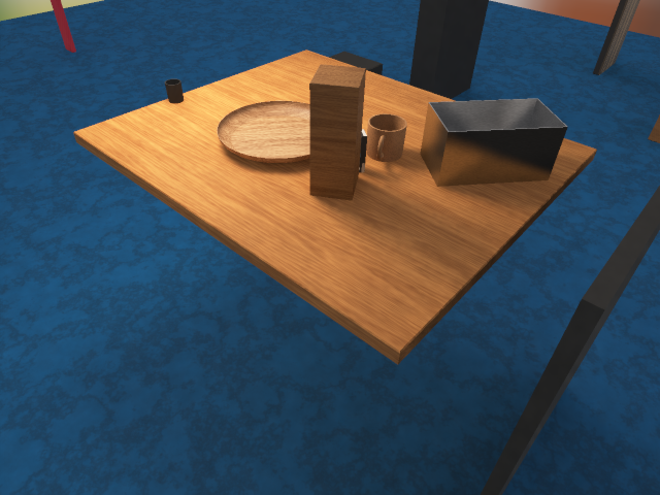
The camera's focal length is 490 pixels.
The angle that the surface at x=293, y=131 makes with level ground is 0 degrees.
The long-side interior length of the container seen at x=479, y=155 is 23.5 centimetres.
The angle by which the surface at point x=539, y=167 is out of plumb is 0 degrees.
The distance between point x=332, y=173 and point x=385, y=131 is 17.7 centimetres.
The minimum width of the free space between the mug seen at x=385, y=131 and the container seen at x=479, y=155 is 3.8 centimetres.
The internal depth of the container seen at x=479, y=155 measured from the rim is 11.9 centimetres.
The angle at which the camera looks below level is 41 degrees.
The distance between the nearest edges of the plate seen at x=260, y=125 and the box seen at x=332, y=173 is 3.1 centimetres.
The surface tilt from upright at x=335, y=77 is 90 degrees.
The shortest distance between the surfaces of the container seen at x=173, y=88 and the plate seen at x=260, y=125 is 18.1 centimetres.
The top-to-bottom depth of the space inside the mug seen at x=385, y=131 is 6.9 centimetres.
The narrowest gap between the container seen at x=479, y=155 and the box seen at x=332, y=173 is 15.3 centimetres.
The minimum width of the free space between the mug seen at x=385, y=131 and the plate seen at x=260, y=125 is 6.3 centimetres.
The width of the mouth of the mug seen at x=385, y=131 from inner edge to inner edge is 7.6 centimetres.
